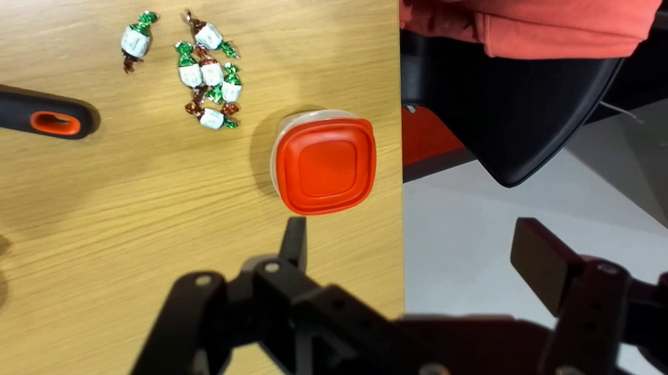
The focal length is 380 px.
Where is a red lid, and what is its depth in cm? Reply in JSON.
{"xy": [325, 151], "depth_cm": 42.2}
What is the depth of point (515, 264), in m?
0.158
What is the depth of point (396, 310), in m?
0.750
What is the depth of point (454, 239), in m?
1.282
